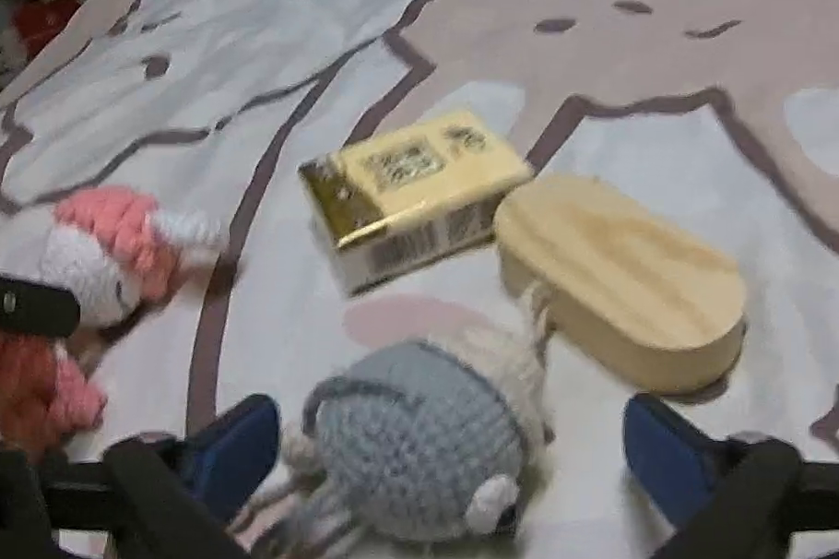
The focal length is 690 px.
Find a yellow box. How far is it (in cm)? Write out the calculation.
Location: (398, 199)
Edge pixels: (321, 230), (516, 155)
Apparent size = sqrt((516 - 321)**2 + (230 - 155)**2) = 209 px
Actual size ~ 7.4 cm
Depth = focal length * actual size / apparent size = 690 * 7.4 / 209 = 24.4 cm
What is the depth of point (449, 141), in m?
0.255
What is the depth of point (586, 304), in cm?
19.4
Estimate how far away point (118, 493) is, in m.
0.076
